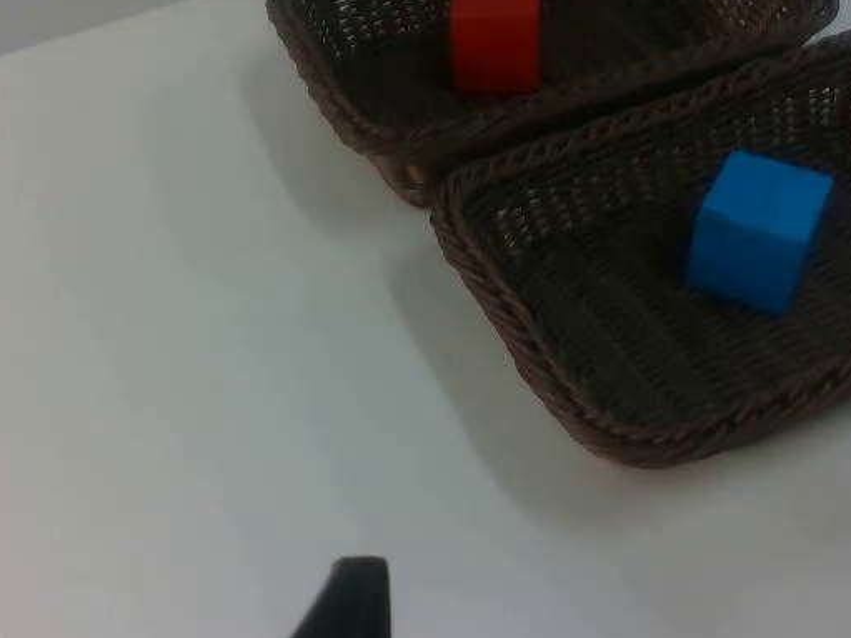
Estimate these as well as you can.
Judging by the image, how wide do you think the blue cube at (758,232) is? I'd say 0.051 metres.
Estimate how far from the lens the blue cube at (758,232) is. 0.466 metres or so.
Give an estimate of the distance between the red cube at (498,32) and the blue cube at (758,232). Looks like 0.200 metres.
What's the distance from my viewpoint to the red cube at (498,32)? I'd say 0.578 metres.
